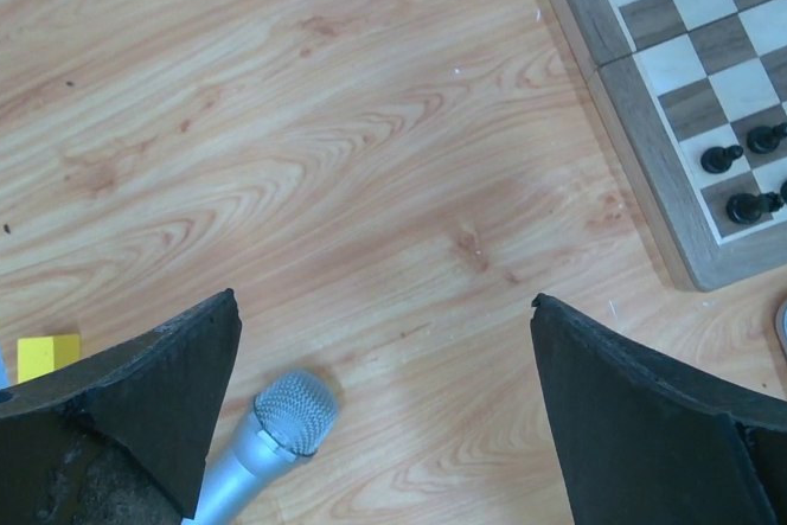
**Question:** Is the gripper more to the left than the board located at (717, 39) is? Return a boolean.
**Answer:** True

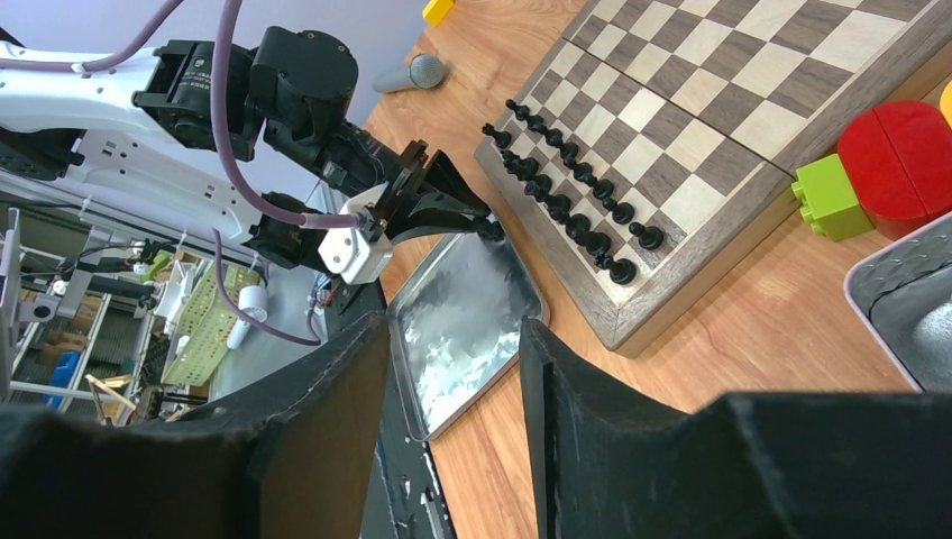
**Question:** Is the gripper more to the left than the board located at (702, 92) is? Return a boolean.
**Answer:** True

